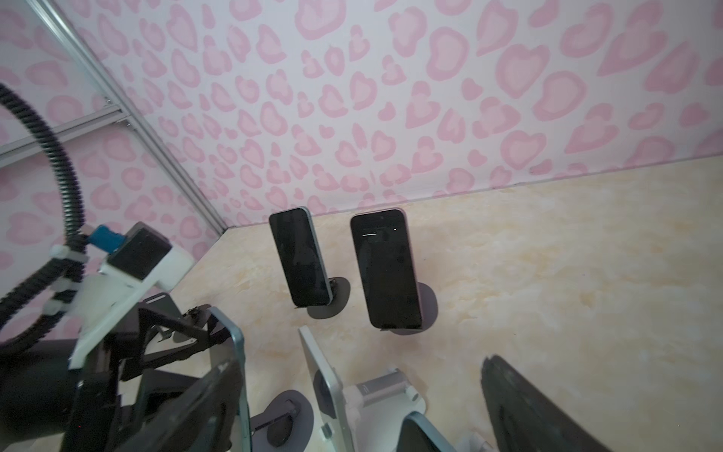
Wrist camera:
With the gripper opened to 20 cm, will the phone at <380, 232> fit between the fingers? yes
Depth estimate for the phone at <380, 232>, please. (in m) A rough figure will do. That's 0.30 m.
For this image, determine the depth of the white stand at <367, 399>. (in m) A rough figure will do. About 0.25 m from the camera.
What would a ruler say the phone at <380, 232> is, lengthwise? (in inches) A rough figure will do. It's about 6 in long.
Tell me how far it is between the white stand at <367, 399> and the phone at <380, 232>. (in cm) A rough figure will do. I get 16 cm.
